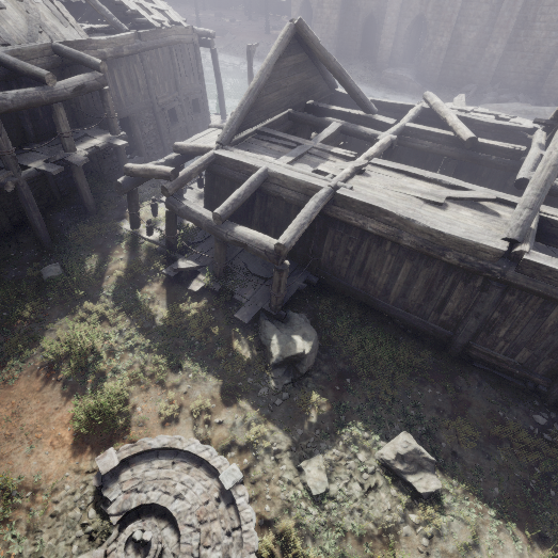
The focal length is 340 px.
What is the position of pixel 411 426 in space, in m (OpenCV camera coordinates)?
(3.25, 3.66, 8.77)

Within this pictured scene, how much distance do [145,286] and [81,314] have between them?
2.12 metres

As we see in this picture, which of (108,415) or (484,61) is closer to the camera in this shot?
(108,415)

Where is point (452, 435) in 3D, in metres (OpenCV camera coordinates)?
(4.12, 3.75, 8.51)

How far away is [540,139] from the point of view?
12944 mm

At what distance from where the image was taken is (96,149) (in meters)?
13.3

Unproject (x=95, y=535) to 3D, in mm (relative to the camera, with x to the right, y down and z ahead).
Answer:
(-3687, 5116, 6676)

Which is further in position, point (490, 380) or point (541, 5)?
point (541, 5)

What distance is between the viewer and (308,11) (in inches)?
1441

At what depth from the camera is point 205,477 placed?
7.23 m

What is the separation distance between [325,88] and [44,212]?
1393 cm

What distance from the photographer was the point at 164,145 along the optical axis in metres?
19.7

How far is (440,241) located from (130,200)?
408 inches

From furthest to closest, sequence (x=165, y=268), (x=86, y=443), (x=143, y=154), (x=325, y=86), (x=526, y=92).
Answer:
(x=526, y=92) → (x=143, y=154) → (x=325, y=86) → (x=165, y=268) → (x=86, y=443)

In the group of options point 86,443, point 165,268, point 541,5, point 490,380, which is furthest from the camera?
point 541,5

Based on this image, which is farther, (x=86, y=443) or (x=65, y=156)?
(x=65, y=156)

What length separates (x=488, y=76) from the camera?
2963cm

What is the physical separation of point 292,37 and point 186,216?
797 centimetres

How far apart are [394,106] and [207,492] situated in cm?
1663

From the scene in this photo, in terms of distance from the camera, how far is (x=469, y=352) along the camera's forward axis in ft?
32.9

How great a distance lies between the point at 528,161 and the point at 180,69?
17.9 metres

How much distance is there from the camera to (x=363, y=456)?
8.20 meters

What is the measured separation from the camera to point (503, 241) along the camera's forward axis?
8.40 m
